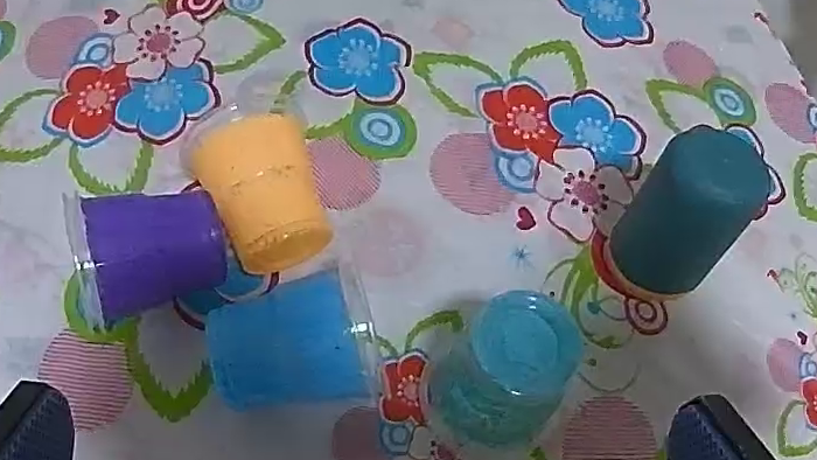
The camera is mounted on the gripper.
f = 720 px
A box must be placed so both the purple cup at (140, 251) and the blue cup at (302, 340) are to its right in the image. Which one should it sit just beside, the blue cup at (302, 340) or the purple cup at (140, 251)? The purple cup.
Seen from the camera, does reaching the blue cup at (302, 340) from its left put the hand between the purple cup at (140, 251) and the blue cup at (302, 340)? Yes.
